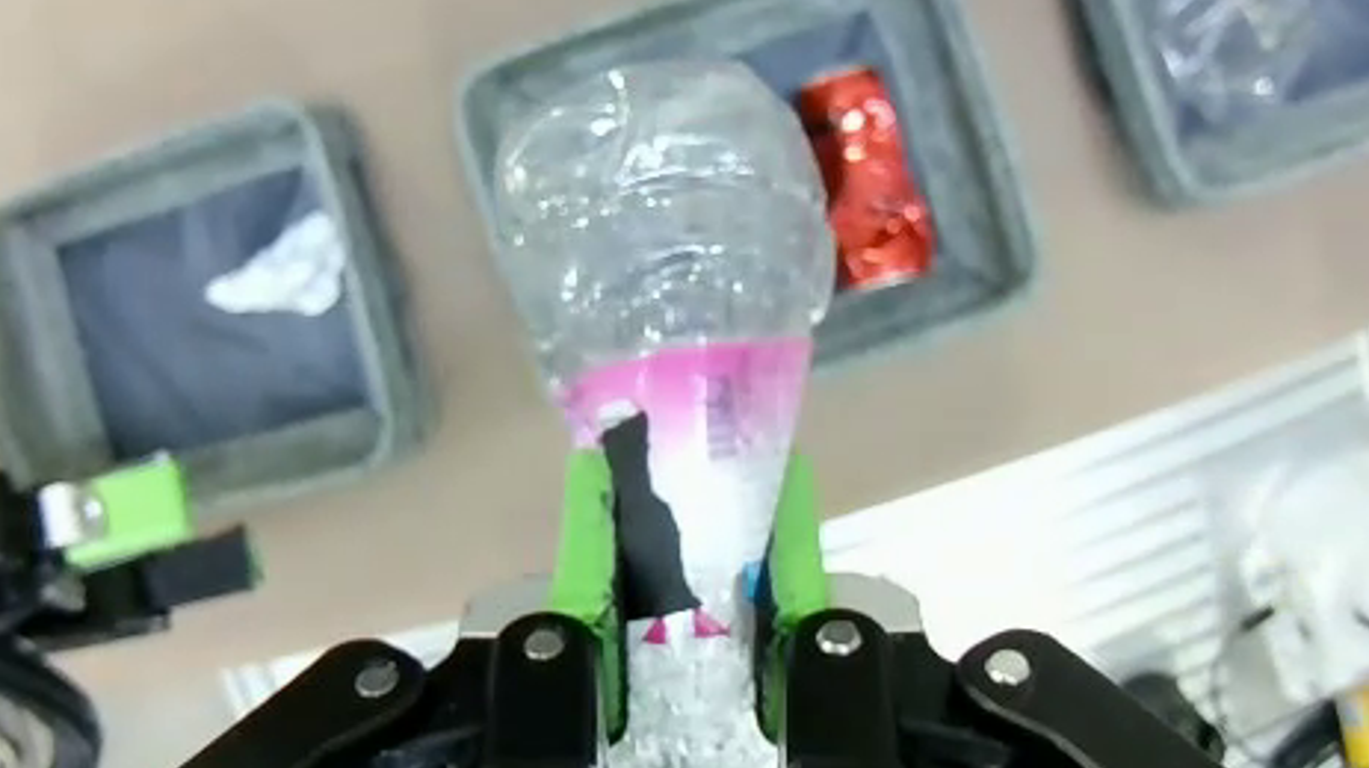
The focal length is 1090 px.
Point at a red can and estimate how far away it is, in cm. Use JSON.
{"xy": [879, 205], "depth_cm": 59.5}
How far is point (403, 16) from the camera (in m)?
0.67
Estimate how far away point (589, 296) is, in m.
0.13
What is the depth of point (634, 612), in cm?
12.5
